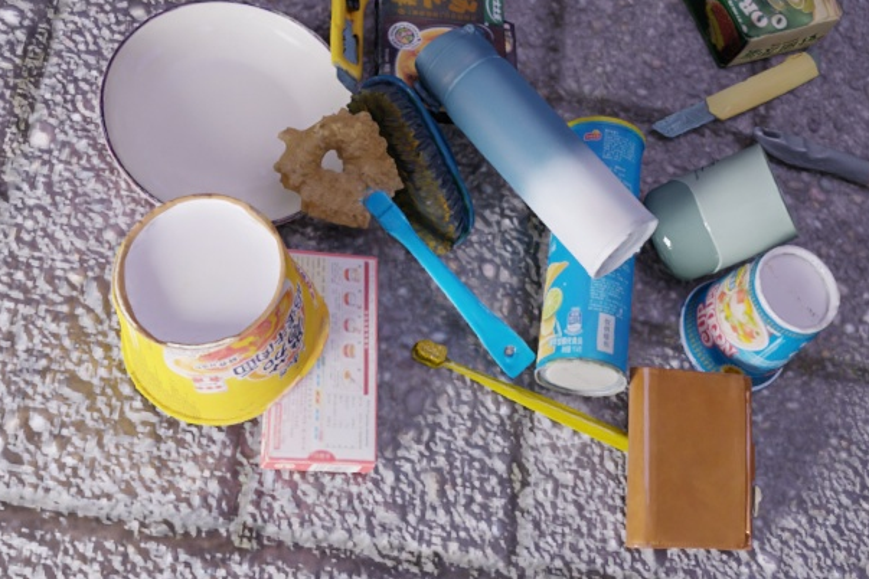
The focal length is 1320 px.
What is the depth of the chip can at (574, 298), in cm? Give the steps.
Edge pixels: (600, 116), (579, 395)
True size across the view ≈ 21.8 cm
Size in the image = √((600 − 579)² + (395 − 116)²) = 280 px
Distance from the camera = focal length × true size / size in the image = 1320 × 21.8 / 280 = 102.8 cm
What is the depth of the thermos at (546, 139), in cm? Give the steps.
Edge pixels: (434, 38), (631, 256)
True size across the view ≈ 22.0 cm
Size in the image = √((631 − 434)² + (256 − 38)²) = 294 px
Distance from the camera = focal length × true size / size in the image = 1320 × 22.0 / 294 = 98.8 cm
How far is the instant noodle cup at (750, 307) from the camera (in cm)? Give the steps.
Edge pixels: (697, 370), (815, 254)
True size across the view ≈ 12.9 cm
Size in the image = √((815 − 697)² + (370 − 254)²) = 165 px
Distance from the camera = focal length × true size / size in the image = 1320 × 12.9 / 165 = 103.2 cm
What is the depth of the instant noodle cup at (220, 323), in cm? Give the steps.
Edge pixels: (220, 195), (220, 426)
True size across the view ≈ 15.2 cm
Size in the image = 426 − 195 = 231 px
Distance from the camera = focal length × true size / size in the image = 1320 × 15.2 / 231 = 86.9 cm
